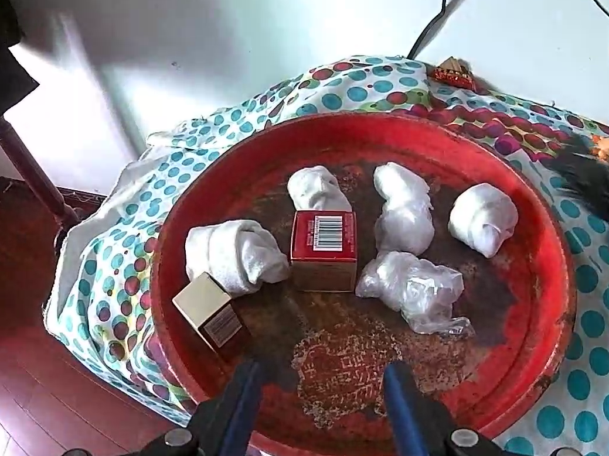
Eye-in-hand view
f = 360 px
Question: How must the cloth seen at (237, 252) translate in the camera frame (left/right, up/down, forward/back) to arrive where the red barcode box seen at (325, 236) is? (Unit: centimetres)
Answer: Right: 5.9 cm, up: 1.1 cm, forward: 0.9 cm.

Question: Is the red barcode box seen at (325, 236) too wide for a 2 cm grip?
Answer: Yes.

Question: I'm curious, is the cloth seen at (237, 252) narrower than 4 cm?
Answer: No.

